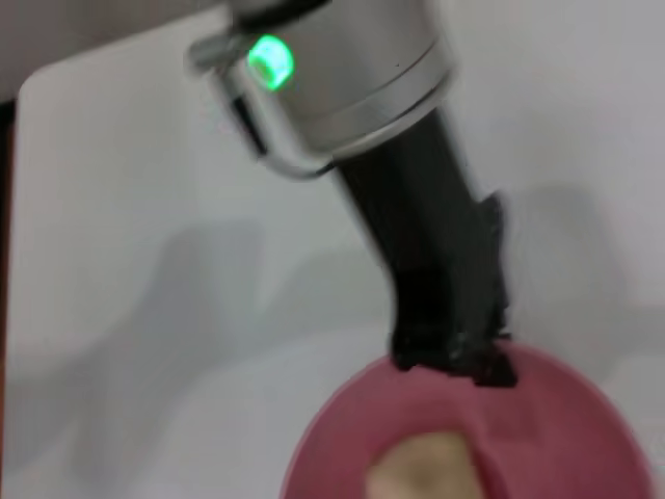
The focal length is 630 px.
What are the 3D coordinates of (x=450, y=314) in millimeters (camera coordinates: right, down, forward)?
(47, 27, 268)

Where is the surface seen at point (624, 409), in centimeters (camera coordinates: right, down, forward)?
(15.6, 8.6, 34.7)

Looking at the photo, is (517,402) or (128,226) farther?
(128,226)

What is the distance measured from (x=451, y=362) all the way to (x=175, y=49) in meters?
0.455

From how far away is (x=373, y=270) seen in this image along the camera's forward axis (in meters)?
0.425

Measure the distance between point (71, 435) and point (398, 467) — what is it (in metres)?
0.209

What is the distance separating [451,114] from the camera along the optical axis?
49.1 cm

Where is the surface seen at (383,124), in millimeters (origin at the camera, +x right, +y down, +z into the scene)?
(16, -46, 226)

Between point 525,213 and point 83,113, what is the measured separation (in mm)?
397

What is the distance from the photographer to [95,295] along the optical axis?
45.7 cm

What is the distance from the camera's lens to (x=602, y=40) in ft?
1.654

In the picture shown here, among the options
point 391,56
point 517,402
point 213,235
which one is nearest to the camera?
point 391,56

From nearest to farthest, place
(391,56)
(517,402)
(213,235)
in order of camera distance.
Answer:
(391,56), (517,402), (213,235)

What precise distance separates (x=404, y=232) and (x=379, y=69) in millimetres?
68

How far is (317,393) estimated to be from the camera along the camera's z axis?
38.2cm

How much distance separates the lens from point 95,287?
1.513 feet

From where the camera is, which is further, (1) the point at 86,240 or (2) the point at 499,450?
(1) the point at 86,240

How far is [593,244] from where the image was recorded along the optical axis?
0.404 meters

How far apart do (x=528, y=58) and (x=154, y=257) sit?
33.1cm

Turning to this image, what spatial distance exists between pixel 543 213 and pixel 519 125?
83 millimetres

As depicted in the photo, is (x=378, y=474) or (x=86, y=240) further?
(x=86, y=240)

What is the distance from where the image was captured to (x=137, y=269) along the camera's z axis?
463mm

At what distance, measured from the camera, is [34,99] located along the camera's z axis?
59.6cm
